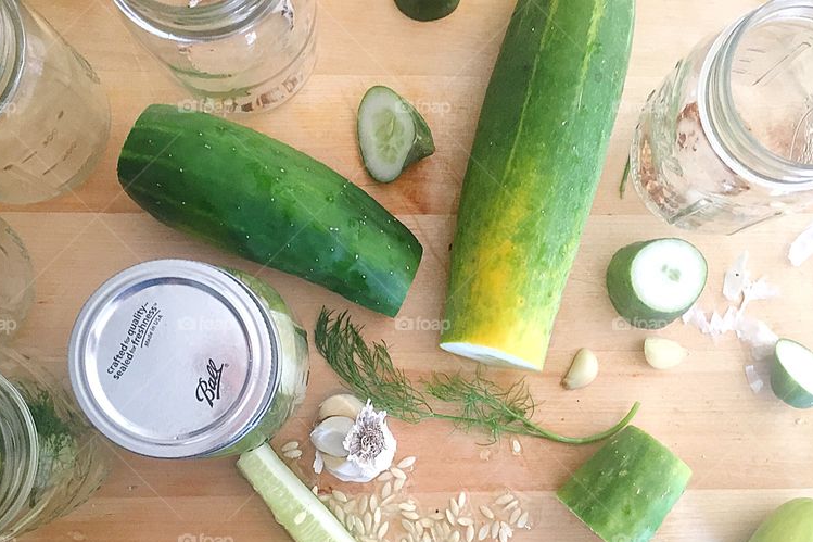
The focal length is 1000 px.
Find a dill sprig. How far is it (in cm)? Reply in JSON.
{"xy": [445, 389], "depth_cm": 50.1}
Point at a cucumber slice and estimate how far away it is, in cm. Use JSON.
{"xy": [391, 134], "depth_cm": 49.6}
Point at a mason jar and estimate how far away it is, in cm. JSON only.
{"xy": [188, 360], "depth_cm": 40.6}
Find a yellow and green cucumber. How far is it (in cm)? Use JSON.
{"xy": [268, 205], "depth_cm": 47.1}
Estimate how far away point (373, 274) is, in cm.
48.1
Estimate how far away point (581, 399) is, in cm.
51.1
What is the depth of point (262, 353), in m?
0.41
